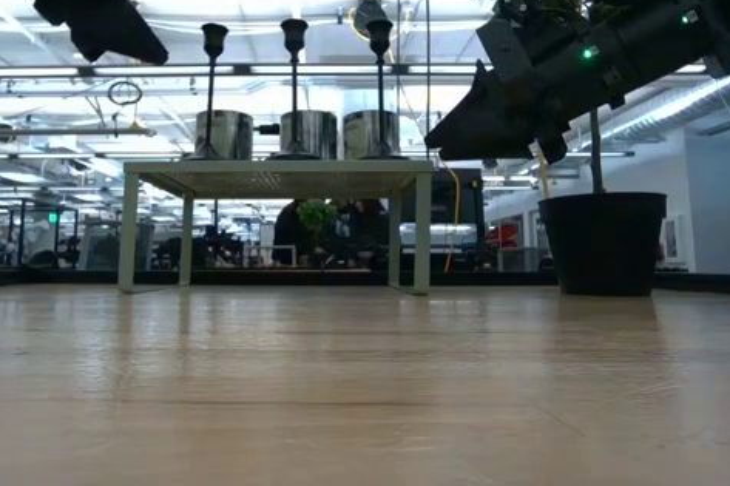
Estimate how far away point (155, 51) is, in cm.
38.8
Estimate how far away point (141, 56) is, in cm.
39.8
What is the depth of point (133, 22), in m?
0.38
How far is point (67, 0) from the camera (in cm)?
35.7
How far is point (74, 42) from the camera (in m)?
0.44
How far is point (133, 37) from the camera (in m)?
0.38
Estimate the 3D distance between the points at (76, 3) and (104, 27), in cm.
2.3
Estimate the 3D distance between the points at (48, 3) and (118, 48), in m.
0.06
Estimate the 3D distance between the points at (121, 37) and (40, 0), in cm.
7.0
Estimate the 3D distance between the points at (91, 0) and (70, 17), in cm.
2.2
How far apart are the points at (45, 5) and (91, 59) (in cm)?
7.2
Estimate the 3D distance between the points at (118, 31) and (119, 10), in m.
0.02
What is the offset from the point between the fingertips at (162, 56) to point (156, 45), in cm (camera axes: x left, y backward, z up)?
0.2, 0.9, 0.6
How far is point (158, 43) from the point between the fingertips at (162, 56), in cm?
1.1
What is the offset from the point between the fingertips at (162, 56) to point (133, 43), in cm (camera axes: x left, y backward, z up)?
1.8, 1.5, 0.5
